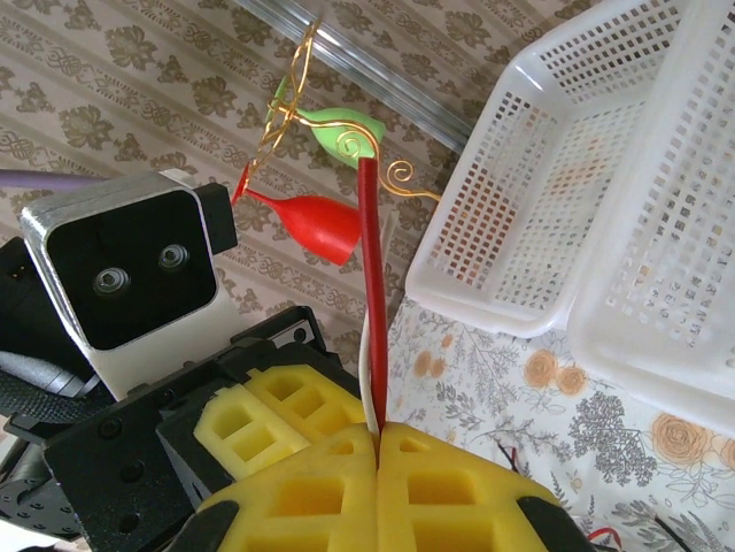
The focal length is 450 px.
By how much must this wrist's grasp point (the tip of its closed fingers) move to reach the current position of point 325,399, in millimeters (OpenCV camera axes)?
(-14, 0, 36)

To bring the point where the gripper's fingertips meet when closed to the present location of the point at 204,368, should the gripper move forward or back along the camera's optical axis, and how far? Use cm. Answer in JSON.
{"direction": "forward", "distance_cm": 5.4}

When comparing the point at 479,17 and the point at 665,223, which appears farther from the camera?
the point at 479,17

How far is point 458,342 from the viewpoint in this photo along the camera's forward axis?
59.3cm

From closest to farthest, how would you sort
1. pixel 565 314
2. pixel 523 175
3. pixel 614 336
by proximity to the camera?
pixel 614 336 → pixel 565 314 → pixel 523 175

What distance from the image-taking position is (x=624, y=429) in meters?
0.354

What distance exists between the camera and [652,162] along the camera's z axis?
1.037 ft

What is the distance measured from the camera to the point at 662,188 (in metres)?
0.316

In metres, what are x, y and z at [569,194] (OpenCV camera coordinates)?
(0.233, -0.095, 0.524)

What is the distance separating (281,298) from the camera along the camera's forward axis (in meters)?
0.790

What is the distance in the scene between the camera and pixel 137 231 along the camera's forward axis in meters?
0.129

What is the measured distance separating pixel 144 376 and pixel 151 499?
4.1 cm

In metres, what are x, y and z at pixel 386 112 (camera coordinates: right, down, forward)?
(0.029, -0.306, 0.838)

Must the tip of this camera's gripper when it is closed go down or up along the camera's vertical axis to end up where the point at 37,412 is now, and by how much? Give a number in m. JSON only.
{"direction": "down", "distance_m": 0.021}

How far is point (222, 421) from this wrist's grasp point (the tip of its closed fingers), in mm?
52

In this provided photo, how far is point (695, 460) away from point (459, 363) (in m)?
0.289

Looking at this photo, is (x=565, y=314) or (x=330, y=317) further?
(x=330, y=317)

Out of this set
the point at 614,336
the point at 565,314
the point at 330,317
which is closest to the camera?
the point at 614,336

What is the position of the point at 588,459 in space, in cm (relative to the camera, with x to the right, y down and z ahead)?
(18.0, 15.2, 36.8)

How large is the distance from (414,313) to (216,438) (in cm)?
62.2

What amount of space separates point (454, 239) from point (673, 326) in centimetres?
28.5

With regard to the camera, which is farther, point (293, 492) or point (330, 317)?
point (330, 317)

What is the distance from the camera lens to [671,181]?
1.040 feet

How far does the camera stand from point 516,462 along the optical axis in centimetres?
42.9

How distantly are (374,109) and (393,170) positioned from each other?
9.38 inches

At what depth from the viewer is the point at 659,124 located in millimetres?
321

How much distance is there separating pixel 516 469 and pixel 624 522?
11.1 centimetres
